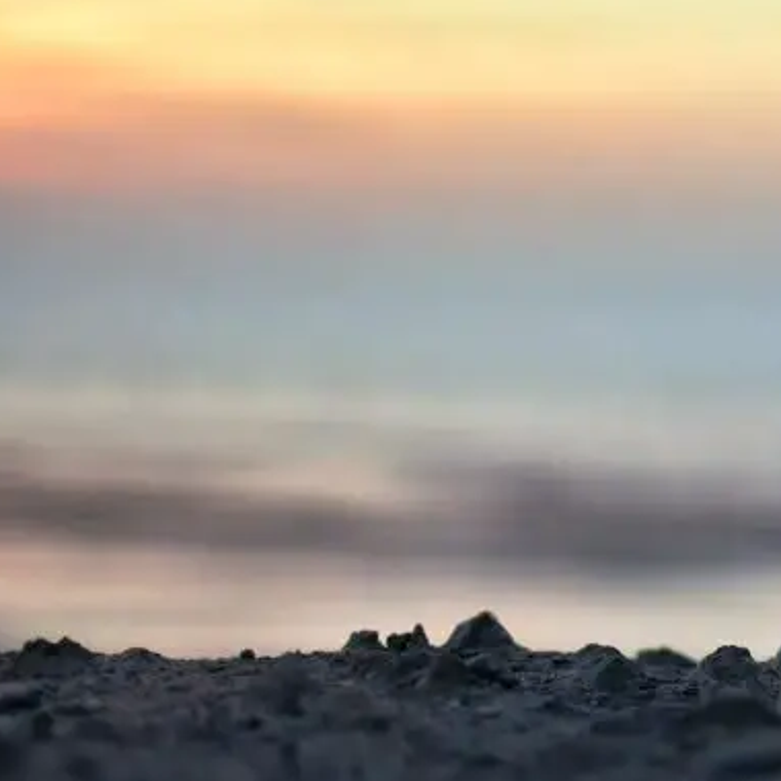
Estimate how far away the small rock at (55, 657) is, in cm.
125.5
